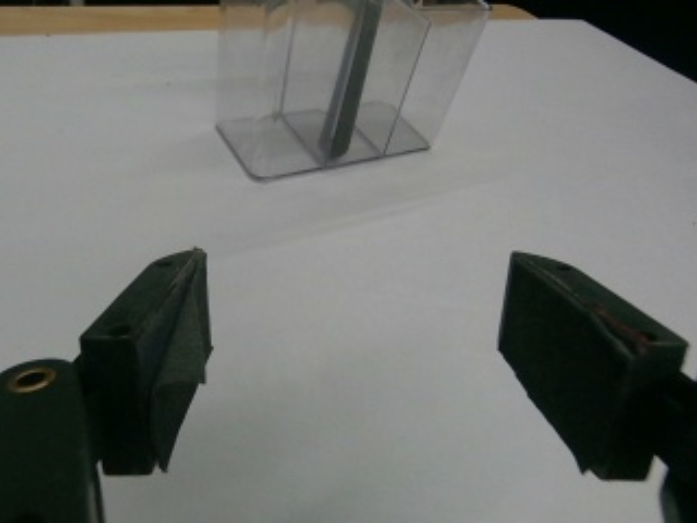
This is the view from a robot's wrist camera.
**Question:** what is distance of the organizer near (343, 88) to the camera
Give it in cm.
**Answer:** Approximately 22.7 centimetres

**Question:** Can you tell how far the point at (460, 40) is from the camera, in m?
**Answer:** Approximately 0.249 metres

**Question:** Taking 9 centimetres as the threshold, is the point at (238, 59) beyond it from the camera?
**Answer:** Yes

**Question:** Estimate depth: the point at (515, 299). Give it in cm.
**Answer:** Approximately 9.8 centimetres

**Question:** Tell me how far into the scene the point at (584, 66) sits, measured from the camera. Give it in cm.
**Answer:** Approximately 49.0 centimetres

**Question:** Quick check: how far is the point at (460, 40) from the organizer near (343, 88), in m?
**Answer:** Approximately 0.071 metres

